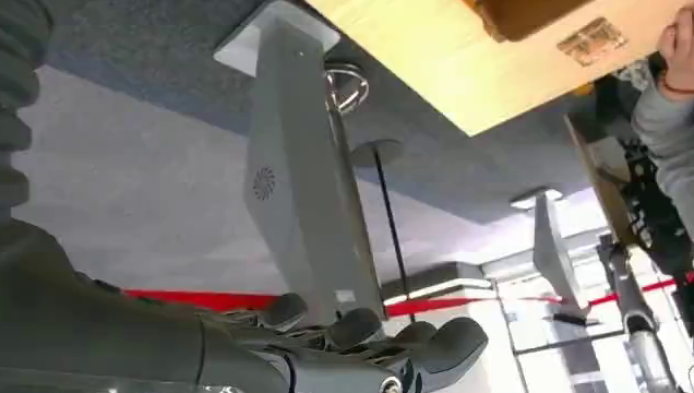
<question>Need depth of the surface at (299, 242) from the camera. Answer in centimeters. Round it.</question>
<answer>About 116 cm from the camera.</answer>
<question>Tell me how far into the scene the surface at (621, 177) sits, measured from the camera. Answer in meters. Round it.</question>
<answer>Close to 1.87 m.</answer>
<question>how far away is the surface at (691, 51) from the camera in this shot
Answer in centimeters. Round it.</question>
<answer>Around 54 cm.</answer>
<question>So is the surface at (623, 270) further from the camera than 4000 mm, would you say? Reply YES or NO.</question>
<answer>NO</answer>
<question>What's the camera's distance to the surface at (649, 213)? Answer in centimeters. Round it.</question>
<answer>Estimated at 170 cm.</answer>
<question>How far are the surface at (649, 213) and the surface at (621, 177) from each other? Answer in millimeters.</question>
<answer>About 221 mm, straight-line.</answer>
